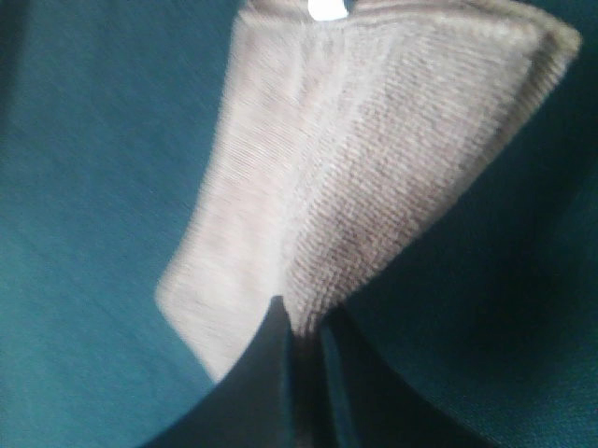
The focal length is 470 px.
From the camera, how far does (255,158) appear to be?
247 mm

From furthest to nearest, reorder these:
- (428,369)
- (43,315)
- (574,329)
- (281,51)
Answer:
(43,315)
(281,51)
(428,369)
(574,329)

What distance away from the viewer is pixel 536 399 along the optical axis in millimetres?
186

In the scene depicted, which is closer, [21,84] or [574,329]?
[574,329]

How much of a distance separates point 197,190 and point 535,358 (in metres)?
0.188

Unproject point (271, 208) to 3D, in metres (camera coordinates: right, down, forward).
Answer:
(-0.014, 0.000, 0.240)

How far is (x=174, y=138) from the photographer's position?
0.282 meters

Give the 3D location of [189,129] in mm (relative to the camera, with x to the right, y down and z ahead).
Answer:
(-65, -46, 275)

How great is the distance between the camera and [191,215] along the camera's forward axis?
0.274m

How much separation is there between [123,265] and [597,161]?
0.883 feet

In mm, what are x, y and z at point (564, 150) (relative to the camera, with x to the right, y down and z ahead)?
(101, -22, 179)

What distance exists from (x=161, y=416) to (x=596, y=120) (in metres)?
0.282

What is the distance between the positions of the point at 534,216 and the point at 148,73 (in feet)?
0.760

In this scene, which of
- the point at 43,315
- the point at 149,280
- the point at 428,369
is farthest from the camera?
the point at 43,315

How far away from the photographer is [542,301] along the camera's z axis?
0.604 ft

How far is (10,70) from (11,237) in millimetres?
133

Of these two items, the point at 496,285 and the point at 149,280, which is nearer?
the point at 496,285

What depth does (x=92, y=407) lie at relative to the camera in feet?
1.082

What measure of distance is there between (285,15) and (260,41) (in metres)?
0.020

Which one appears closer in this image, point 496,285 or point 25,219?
point 496,285

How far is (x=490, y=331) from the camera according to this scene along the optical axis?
7.64 inches

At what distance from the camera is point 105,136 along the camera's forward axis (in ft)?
1.036

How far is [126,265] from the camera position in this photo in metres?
0.308
